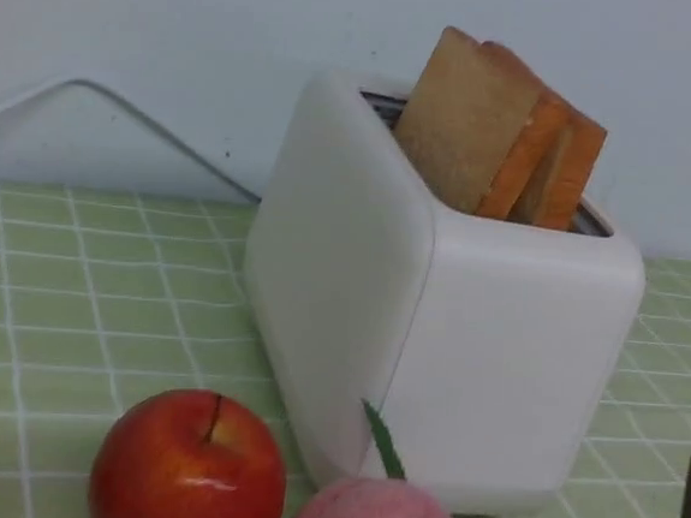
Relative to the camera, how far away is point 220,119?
31.37 inches

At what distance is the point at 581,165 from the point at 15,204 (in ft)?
1.259

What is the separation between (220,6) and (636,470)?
41.2cm

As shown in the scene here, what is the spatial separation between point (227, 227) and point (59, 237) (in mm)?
132

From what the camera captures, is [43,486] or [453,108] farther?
[453,108]

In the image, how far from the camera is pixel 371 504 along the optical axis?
43.4 cm

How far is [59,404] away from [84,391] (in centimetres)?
1.9

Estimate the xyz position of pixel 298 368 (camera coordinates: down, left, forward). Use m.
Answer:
(0.057, 0.024, 0.564)

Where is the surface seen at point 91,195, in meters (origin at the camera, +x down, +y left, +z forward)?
(-0.044, 0.176, 0.753)

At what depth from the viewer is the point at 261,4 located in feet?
2.497

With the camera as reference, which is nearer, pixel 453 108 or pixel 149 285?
pixel 453 108

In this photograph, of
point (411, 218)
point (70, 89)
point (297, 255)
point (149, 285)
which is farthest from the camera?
point (70, 89)

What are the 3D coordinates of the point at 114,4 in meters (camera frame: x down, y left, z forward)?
(-0.172, 0.155, 0.728)

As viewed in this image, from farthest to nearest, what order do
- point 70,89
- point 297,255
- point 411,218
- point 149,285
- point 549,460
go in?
point 70,89, point 149,285, point 297,255, point 549,460, point 411,218

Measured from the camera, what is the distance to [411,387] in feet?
1.606

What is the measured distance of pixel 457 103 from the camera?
0.545m

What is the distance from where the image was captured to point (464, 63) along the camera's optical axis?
1.802 feet

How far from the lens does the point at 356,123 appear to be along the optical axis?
563mm

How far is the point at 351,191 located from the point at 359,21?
0.943 feet

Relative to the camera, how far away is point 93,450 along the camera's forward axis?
0.517 meters

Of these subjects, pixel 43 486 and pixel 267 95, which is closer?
pixel 43 486

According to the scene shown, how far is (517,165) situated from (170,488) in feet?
0.695

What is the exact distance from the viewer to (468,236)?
1.535 ft
